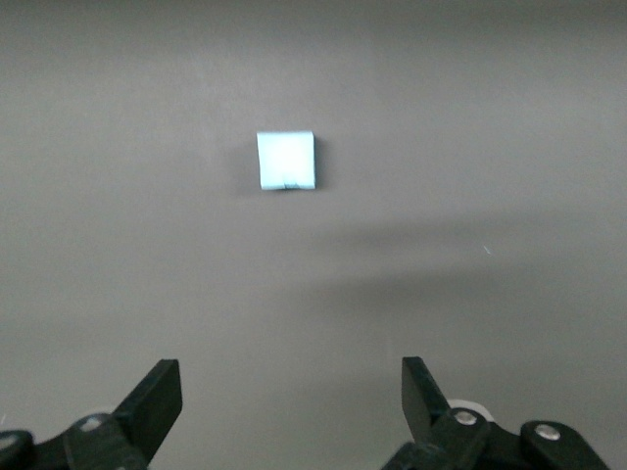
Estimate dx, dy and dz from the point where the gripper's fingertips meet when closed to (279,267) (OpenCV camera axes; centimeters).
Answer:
(-3.8, -2.5, 33.7)

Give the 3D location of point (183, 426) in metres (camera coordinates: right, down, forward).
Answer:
(-0.193, 0.273, 0.548)

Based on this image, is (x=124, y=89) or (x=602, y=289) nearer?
(x=124, y=89)

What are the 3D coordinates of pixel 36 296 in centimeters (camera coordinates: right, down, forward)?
(-37.6, 7.7, 50.5)

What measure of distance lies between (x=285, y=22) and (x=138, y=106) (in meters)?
0.20

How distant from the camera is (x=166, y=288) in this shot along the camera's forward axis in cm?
50.5

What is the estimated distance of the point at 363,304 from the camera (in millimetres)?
513

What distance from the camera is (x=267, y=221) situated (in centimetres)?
48.8

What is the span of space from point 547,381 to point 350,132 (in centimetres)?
44.9

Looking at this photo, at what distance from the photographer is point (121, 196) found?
479 millimetres

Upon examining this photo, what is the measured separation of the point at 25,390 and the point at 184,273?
292 mm

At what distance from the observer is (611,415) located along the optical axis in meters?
0.55

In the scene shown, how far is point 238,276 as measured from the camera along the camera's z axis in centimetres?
50.3

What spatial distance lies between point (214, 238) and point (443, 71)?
350 mm

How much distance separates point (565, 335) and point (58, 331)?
27.66 inches

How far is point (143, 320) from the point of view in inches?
20.23

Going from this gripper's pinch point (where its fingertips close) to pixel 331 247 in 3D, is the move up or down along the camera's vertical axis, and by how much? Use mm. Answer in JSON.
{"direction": "up", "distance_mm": 52}

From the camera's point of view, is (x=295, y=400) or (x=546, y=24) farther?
(x=295, y=400)

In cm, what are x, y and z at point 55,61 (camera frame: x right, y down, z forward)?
(-30.9, -21.1, 44.5)

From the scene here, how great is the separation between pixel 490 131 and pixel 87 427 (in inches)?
19.47

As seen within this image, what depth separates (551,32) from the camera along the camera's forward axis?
0.45 m

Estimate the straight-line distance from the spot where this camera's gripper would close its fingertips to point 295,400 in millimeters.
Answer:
414

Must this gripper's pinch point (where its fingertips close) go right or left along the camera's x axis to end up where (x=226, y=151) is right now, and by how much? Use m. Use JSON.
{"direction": "left", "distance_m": 0.101}

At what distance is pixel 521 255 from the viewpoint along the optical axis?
0.50 m

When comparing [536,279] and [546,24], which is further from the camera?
[536,279]
